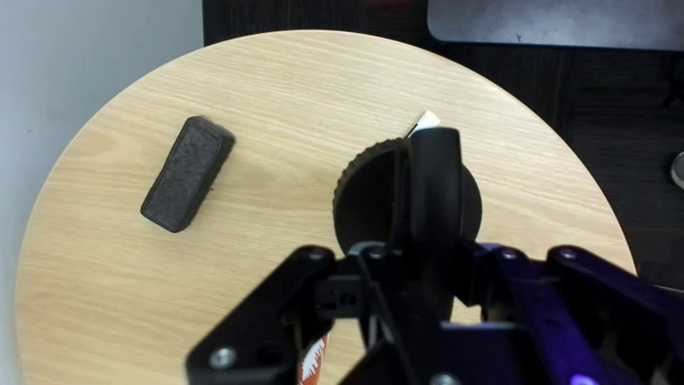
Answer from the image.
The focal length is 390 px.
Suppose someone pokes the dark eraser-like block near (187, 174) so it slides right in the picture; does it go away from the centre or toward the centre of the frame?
Toward the centre.
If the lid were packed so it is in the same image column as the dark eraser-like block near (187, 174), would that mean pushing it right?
No.
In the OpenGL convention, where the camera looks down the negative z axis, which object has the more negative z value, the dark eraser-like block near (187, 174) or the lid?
The dark eraser-like block.
